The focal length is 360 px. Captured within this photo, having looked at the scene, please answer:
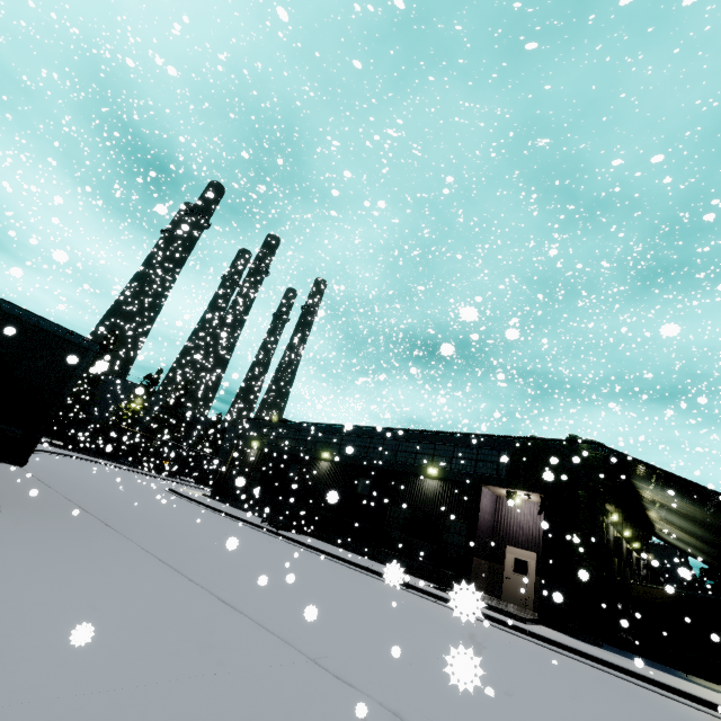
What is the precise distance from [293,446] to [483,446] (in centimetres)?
1616

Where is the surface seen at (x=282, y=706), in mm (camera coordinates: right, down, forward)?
(-716, 3168, 3297)

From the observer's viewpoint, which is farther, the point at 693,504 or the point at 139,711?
the point at 693,504

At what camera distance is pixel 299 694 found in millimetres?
3621

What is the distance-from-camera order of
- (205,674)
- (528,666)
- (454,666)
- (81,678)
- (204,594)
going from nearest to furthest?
(454,666) < (81,678) < (205,674) < (204,594) < (528,666)

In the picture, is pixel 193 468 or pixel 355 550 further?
pixel 193 468

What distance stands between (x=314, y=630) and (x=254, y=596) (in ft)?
5.60

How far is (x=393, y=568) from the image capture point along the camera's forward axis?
2.49 metres

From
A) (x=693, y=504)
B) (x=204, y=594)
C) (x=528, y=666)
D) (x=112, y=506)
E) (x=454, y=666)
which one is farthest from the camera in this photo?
(x=693, y=504)

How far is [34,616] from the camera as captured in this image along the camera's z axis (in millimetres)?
3572

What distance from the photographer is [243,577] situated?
29.5 ft

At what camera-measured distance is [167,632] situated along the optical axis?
161 inches

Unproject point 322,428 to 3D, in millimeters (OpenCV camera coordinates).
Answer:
(-3000, 5418, 28656)

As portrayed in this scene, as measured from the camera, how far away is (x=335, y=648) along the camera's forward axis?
19.8 ft

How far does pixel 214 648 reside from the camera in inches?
160

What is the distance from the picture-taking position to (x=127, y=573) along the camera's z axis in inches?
224

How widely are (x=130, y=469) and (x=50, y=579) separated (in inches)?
1868

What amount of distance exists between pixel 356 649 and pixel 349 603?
3.71 m

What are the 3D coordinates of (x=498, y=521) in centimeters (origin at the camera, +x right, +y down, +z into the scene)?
(748, 870, 1953)

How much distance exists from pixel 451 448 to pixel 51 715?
804 inches

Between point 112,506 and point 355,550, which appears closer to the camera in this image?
point 112,506

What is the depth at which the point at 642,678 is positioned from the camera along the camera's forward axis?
10555mm

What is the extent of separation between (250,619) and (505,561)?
17.4 meters
